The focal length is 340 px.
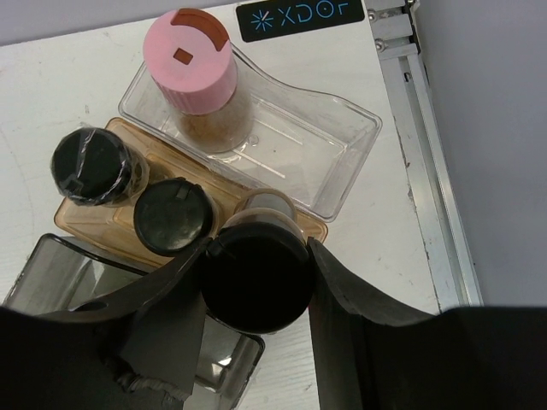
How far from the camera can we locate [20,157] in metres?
0.28

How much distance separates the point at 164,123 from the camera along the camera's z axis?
27.8 cm

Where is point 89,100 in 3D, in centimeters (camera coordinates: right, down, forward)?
(-15.6, -9.3, 28.0)

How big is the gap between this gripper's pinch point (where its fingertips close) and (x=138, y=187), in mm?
89

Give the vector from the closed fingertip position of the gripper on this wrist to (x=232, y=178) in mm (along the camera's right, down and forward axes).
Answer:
(-24, -39, 91)

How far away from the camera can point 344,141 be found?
0.933 feet

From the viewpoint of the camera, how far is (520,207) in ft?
0.84

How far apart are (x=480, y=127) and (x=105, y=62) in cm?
32.4

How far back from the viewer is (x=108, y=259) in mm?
219

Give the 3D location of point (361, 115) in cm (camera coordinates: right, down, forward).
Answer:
(7.4, -7.9, 28.0)

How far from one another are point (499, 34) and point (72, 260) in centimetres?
36.0

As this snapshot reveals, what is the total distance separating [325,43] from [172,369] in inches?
11.29

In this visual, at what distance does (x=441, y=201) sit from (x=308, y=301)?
0.792 ft

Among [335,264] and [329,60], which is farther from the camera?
[329,60]

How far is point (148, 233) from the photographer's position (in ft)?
0.56

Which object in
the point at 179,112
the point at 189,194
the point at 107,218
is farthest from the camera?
the point at 107,218

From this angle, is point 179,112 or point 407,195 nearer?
point 179,112

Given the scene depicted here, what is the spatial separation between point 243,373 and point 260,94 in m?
0.22

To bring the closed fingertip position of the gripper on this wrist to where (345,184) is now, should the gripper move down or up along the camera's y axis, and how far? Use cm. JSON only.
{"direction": "up", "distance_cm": 3.4}

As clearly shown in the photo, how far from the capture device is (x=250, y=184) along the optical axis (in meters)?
0.24

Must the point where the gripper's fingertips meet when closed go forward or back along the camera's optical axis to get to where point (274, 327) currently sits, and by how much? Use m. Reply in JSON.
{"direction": "back", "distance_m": 0.029}

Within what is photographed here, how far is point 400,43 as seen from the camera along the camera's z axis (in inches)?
12.49

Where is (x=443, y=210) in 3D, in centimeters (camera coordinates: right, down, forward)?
(15.8, 0.0, 31.0)

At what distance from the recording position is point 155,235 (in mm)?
172

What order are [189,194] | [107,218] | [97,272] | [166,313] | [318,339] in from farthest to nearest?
1. [97,272]
2. [107,218]
3. [189,194]
4. [318,339]
5. [166,313]

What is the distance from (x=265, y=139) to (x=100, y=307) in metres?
0.23

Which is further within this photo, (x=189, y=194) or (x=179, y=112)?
(x=179, y=112)
